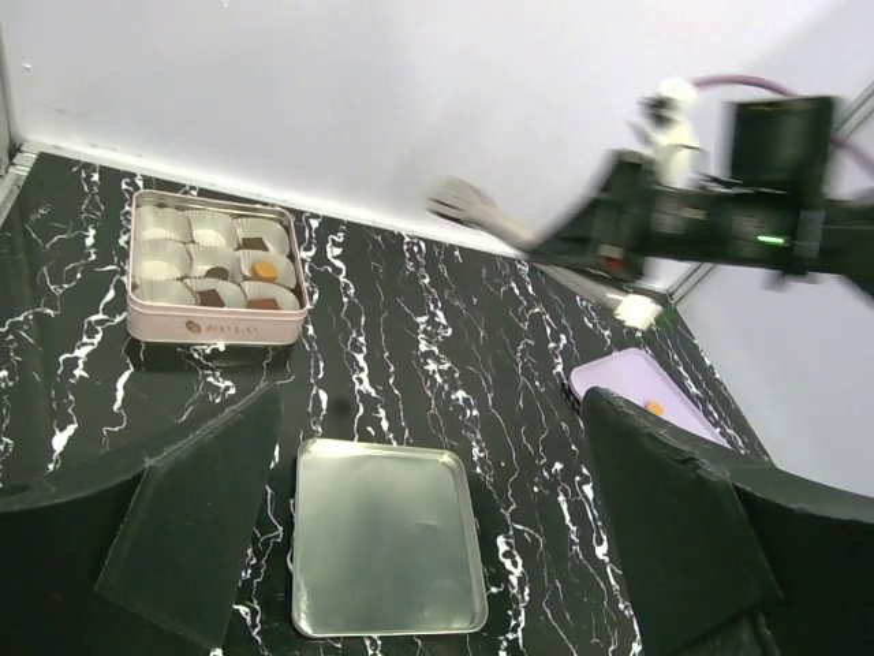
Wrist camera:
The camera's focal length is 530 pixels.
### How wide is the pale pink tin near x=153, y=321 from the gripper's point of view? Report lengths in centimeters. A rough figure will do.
19 cm.

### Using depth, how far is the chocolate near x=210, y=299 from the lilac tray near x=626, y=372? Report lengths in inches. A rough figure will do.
25 in.

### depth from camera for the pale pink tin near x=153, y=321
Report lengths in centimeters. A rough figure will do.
53 cm.

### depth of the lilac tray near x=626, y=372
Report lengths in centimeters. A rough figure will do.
86 cm.

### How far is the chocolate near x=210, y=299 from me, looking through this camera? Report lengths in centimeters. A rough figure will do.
59 cm.

